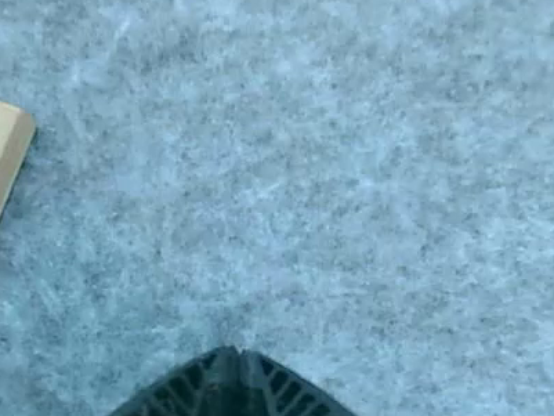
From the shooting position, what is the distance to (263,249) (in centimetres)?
14.3

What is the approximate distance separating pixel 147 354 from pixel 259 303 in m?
0.028

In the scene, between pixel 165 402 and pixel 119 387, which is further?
pixel 119 387

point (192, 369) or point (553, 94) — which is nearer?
point (192, 369)

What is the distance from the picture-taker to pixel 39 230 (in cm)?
15.1

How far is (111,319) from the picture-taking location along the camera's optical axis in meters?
0.143

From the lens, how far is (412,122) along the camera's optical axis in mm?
147

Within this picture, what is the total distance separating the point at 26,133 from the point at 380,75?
87mm

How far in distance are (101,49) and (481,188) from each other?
0.100m

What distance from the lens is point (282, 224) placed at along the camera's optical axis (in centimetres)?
14.4

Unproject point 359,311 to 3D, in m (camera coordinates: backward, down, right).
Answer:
(-0.137, 0.023, 0.018)

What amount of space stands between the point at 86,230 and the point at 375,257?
2.70 inches

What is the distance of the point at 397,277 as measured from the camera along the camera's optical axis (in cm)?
13.8

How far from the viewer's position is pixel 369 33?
0.504 feet

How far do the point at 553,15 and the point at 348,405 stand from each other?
10.2 cm

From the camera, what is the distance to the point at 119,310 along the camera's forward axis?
143 mm

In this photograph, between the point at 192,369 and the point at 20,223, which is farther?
the point at 20,223

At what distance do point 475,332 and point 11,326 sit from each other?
0.347 feet

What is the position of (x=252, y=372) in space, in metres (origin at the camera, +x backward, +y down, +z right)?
(-0.116, 0.031, -0.005)

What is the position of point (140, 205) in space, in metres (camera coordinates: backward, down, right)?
(-0.149, -0.001, -0.033)

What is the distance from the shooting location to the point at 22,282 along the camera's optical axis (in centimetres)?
14.8
